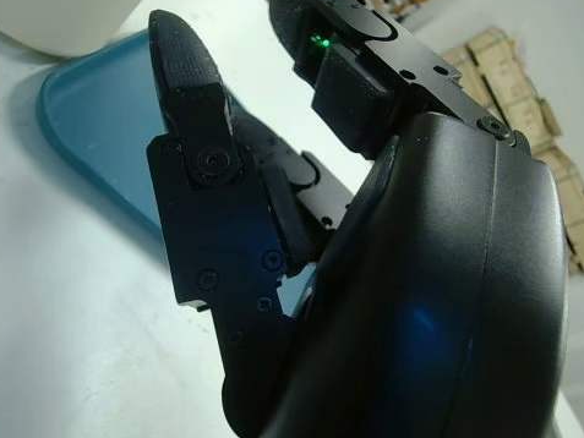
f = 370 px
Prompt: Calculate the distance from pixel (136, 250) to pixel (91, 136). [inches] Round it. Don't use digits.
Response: three inches

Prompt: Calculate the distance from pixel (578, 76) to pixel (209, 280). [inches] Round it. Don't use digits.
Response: one hundred seventy inches

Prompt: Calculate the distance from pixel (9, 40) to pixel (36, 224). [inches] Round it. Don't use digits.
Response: four inches

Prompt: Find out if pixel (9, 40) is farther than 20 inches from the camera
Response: nope

